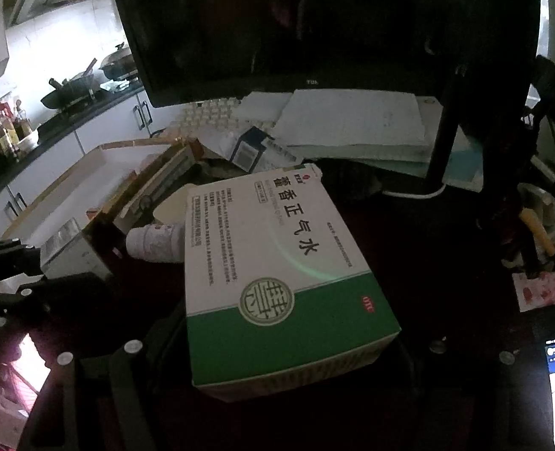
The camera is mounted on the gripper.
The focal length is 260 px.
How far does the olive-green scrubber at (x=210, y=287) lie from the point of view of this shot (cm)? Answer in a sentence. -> I can't find the olive-green scrubber in this picture.
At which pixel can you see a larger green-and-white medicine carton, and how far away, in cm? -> (x=280, y=276), 8.8 centimeters
